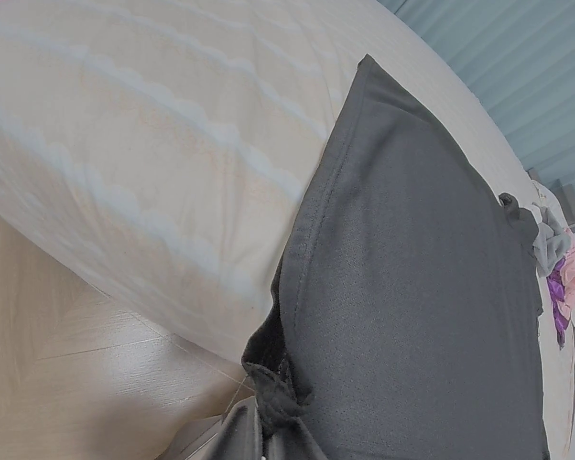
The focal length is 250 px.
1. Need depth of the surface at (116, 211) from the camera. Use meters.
Its depth is about 0.132 meters.
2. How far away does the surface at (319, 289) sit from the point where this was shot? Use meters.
Somewhere near 0.157 meters.
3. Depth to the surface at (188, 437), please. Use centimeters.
Close to 30.3 centimeters.
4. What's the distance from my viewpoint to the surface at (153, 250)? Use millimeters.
Depth: 140 millimeters.
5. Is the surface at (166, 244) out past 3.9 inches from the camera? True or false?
true
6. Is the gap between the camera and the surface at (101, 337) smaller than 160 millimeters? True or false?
false
